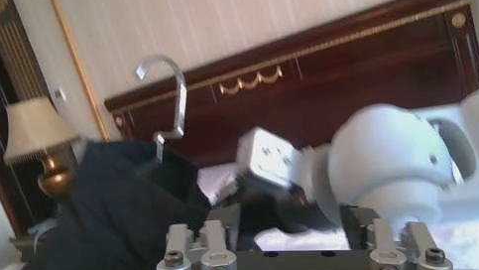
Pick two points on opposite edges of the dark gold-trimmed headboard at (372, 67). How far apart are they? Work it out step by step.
Actual span ~ 144.2 cm
Opposite edges: (185, 132), (474, 33)
Apparent span = sqrt((474 - 185)**2 + (132 - 33)**2) = 305 px
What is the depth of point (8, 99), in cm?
340.2
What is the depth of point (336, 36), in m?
1.614
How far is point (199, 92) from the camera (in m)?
2.002
